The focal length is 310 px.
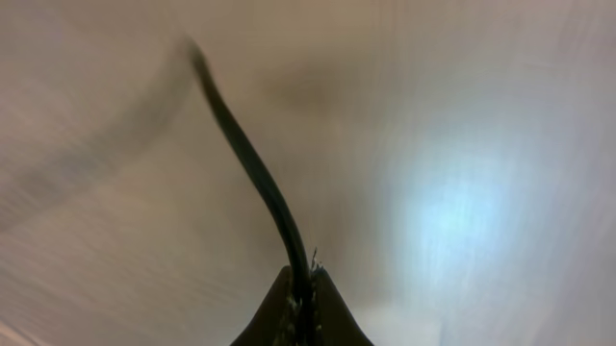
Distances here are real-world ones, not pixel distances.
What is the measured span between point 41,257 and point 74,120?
0.115 m

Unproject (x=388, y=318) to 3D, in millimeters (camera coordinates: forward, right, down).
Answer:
(206, 53, 96)

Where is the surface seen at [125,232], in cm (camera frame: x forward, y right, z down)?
(24.2, -14.3, 4.6)

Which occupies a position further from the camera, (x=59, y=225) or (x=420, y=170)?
(x=59, y=225)

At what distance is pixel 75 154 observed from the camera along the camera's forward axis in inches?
10.11

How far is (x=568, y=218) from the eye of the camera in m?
0.196

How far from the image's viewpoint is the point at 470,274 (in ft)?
0.661

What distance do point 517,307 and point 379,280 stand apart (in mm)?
86

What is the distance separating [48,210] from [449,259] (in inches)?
12.27

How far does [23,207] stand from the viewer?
10.20 inches

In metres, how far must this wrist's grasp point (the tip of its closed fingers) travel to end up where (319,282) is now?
0.013

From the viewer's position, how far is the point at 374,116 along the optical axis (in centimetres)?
22.2

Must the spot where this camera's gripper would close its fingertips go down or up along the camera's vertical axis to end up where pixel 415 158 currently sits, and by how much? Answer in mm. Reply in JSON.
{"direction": "up", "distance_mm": 44}

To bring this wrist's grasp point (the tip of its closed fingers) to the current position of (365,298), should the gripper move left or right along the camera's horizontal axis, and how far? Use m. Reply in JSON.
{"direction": "right", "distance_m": 0.039}

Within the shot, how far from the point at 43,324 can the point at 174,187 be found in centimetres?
15.2

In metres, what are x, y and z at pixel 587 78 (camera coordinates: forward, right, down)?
(0.203, 0.182, -0.062)

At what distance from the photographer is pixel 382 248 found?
0.695 ft

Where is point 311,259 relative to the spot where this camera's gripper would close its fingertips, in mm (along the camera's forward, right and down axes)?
(123, 3, 26)

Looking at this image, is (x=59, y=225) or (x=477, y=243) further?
(x=59, y=225)

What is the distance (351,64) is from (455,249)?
147mm

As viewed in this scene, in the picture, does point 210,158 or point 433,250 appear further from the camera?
point 210,158

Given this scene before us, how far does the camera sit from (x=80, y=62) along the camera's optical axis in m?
0.266

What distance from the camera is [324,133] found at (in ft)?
0.742

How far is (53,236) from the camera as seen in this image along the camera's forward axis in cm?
25.2

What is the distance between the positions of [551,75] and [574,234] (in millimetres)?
105
